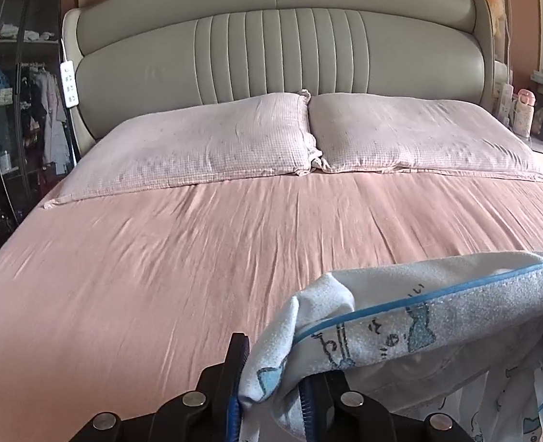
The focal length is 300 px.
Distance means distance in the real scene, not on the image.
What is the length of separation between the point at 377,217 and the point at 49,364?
20.29 inches

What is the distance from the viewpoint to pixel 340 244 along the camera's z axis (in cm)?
40.0

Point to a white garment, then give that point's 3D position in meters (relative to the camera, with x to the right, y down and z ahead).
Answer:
(419, 320), at (0.045, 0.029, 0.078)

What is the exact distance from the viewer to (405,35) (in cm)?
75.2

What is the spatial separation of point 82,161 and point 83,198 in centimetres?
13.7

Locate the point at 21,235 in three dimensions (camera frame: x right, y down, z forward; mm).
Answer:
(-587, 7, 522)

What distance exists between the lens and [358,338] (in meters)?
0.079

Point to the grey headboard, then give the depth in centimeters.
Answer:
[275,49], 78.0 centimeters

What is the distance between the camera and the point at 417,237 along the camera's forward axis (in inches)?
15.97

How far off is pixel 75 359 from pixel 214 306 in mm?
188

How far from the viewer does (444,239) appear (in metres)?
0.396

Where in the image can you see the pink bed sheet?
(178,263)

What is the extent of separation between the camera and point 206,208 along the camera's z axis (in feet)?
1.700

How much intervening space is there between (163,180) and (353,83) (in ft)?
2.042

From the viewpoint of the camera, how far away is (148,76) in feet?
2.655

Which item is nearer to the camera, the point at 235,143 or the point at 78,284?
the point at 78,284

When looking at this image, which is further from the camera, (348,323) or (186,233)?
(186,233)

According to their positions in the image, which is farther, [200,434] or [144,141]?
[144,141]

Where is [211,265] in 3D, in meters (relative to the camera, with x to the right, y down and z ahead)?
(-0.080, 0.058, 0.390)

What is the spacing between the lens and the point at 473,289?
0.263 ft
